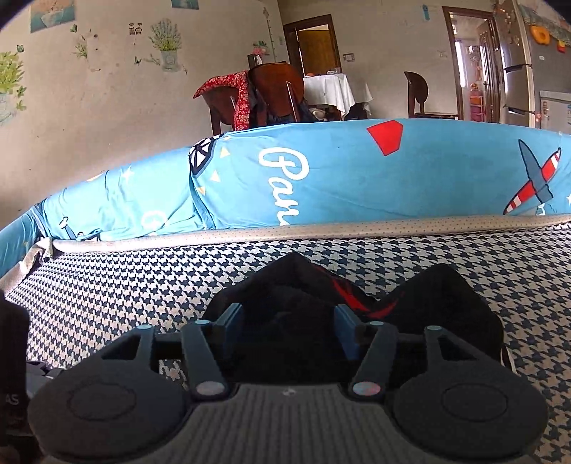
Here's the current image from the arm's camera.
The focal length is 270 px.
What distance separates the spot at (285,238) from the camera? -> 0.426 m
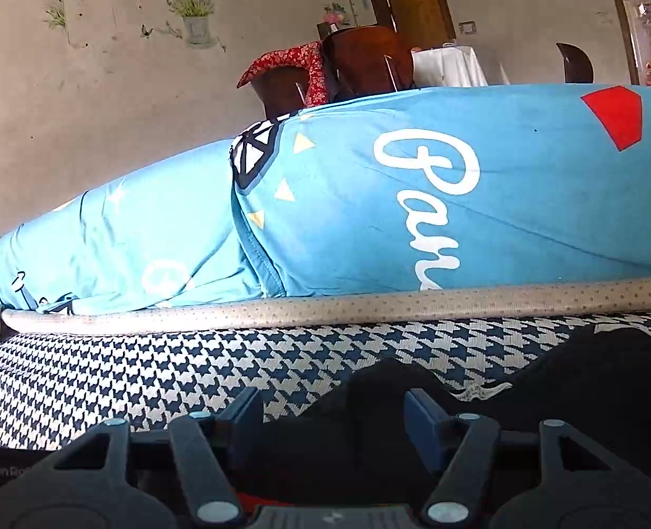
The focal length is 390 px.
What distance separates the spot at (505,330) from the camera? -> 0.252 m
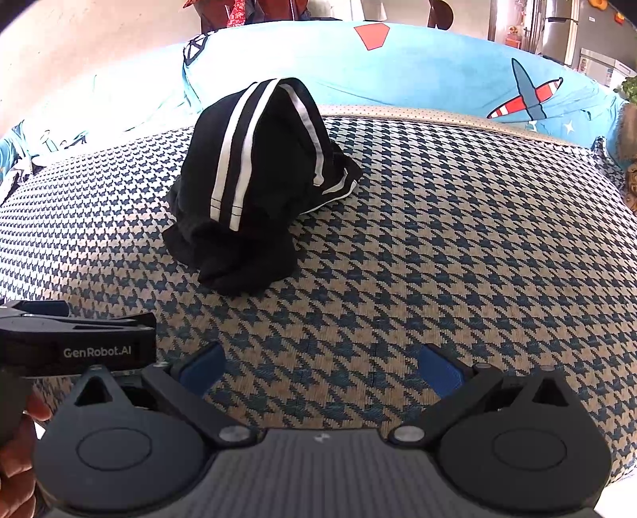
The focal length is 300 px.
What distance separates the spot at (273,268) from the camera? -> 0.231 m
